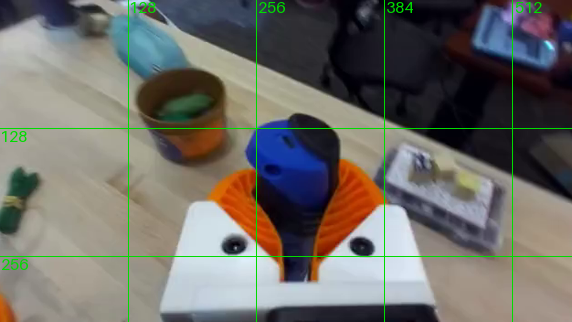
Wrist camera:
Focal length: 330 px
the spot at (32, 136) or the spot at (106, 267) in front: spot at (106, 267)
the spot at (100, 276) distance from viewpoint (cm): 41.1
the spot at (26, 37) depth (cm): 70.9
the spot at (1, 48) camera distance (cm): 67.3
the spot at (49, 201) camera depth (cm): 46.5
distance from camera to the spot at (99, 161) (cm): 52.0
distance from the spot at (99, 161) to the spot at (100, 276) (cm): 18.9
